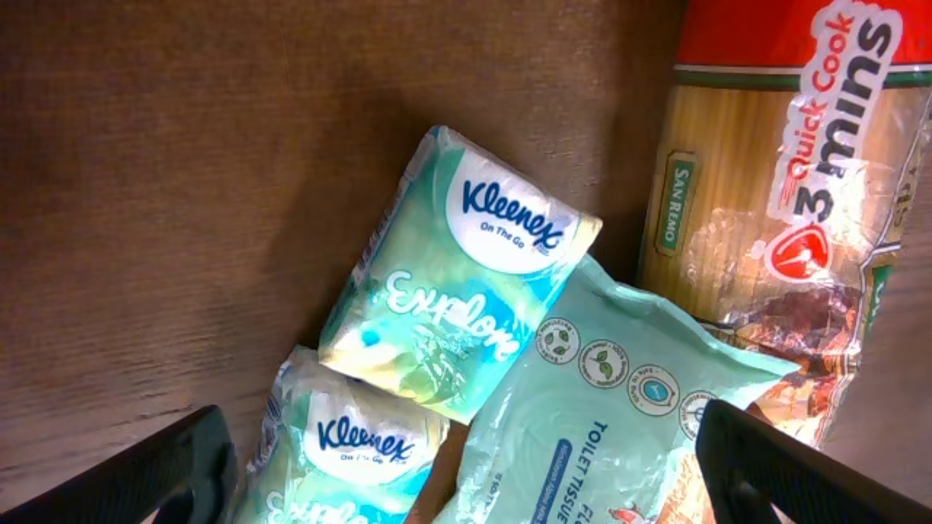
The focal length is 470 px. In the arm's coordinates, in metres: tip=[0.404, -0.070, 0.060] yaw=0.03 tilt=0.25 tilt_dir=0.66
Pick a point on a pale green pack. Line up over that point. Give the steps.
Pale green pack: pixel (590, 415)
Going straight down, the gripper lands at: (437, 346)
Offset right in the picture ~ 0.046 m
Offset up in the picture ~ -0.026 m
Picture right, in the arm's axes = (cos(yaw), sin(yaw)) = (cos(0.03), sin(0.03)) = (1.000, 0.030)
Picture up, in the arm's axes = (-sin(yaw), cos(yaw)) = (-0.030, 1.000)
Move = offset right * picture right + offset up * picture up = 0.046 * (1.000, 0.030) + (-0.026) * (-0.030, 1.000) = (0.047, -0.025) m
Goal = tip + move = (0.404, -0.070) + (0.047, -0.025) = (0.451, -0.095) m
Distance to move = sqrt(0.047**2 + (-0.025)**2) = 0.053 m
Lined up to begin with (within 0.02 m)? 0.053 >= 0.02, so no
